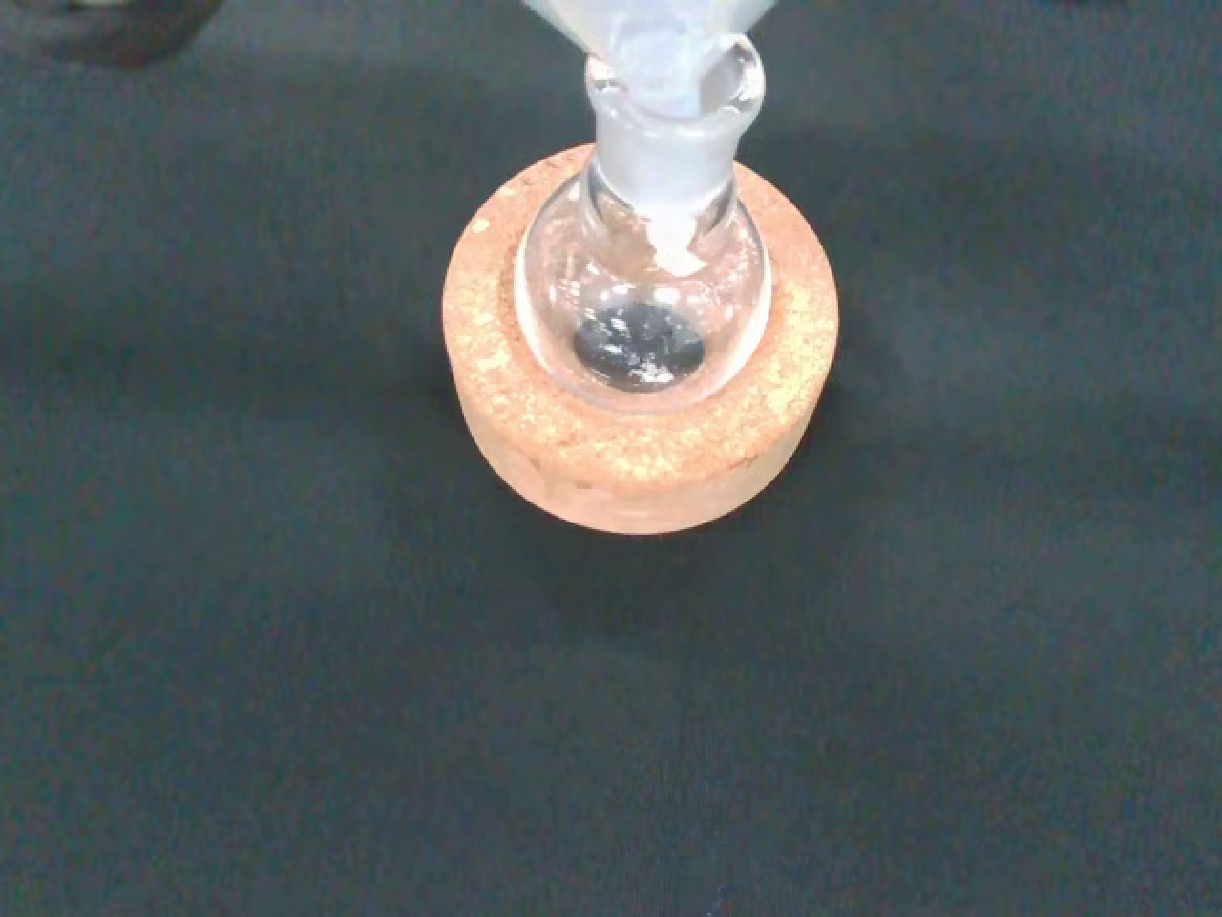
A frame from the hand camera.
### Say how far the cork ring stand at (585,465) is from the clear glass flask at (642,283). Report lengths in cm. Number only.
3

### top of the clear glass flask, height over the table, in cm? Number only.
9

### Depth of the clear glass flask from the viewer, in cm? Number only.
21

